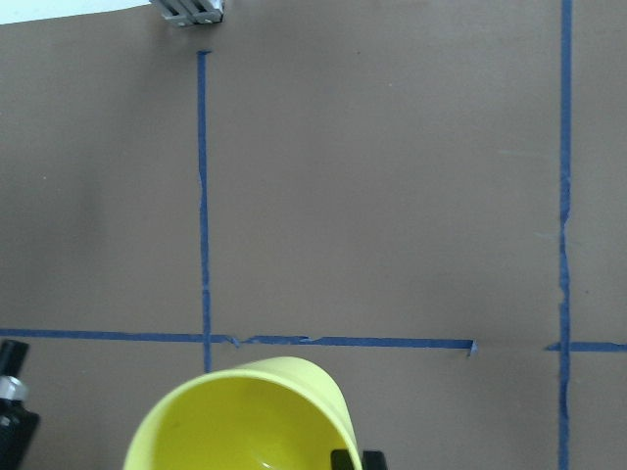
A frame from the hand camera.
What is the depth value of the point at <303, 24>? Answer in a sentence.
In camera coordinates, the point at <303, 24> has a depth of 51.7 cm.
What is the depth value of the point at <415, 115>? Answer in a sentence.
In camera coordinates, the point at <415, 115> has a depth of 49.7 cm.
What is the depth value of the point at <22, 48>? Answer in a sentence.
In camera coordinates, the point at <22, 48> has a depth of 58.0 cm.
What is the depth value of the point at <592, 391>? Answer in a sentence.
In camera coordinates, the point at <592, 391> has a depth of 46.7 cm.
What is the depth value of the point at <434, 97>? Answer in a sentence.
In camera coordinates, the point at <434, 97> has a depth of 49.3 cm.
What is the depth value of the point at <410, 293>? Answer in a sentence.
In camera coordinates, the point at <410, 293> has a depth of 49.9 cm.
